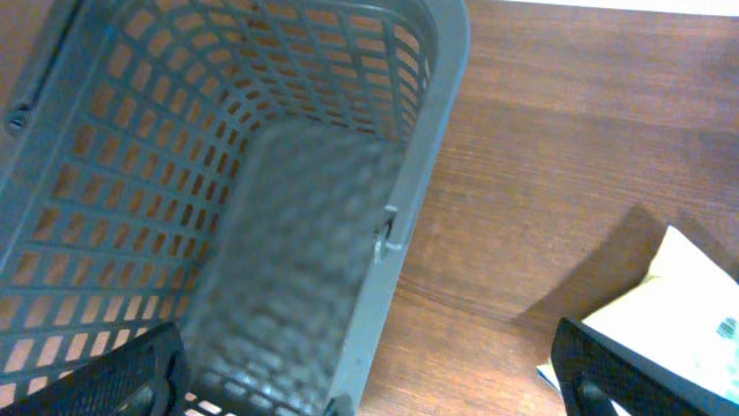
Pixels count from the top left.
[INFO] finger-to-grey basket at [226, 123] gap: 42.3 cm
